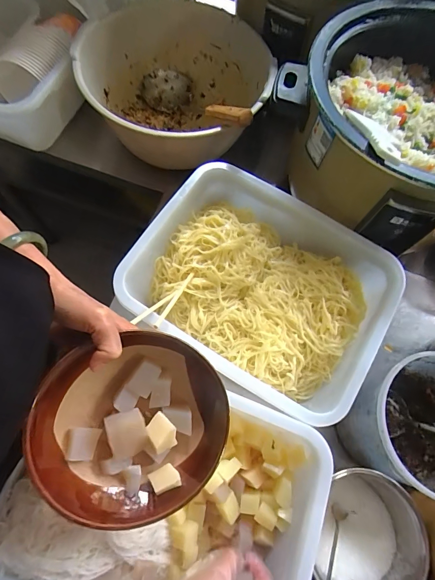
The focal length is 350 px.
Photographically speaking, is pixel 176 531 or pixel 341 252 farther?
pixel 341 252

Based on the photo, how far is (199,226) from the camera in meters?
0.521

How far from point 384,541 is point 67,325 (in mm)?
451

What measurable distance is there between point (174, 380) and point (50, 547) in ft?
0.681

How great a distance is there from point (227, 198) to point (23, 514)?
1.537ft

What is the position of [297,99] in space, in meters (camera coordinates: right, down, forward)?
(0.108, -0.259, 0.470)

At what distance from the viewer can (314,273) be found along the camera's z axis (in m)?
0.504

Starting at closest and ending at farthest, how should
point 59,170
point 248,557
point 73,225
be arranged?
point 248,557
point 59,170
point 73,225

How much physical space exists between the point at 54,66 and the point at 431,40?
58.4cm

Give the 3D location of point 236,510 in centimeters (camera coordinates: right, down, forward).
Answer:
(2.3, 26.3, 41.1)

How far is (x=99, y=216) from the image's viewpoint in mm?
1043

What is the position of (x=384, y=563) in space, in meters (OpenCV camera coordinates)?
(0.198, 0.324, 0.409)

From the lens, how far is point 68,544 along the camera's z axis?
357 millimetres

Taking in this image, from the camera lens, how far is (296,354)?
1.521ft

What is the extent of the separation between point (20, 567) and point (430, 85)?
0.846 metres

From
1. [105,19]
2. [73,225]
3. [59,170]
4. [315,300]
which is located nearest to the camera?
[315,300]

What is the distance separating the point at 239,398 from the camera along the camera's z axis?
0.406 metres

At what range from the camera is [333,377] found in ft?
1.539

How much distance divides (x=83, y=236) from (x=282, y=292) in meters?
0.884

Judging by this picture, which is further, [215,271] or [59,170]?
[59,170]

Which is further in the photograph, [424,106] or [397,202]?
[424,106]

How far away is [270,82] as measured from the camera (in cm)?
54.9

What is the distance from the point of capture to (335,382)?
460 millimetres
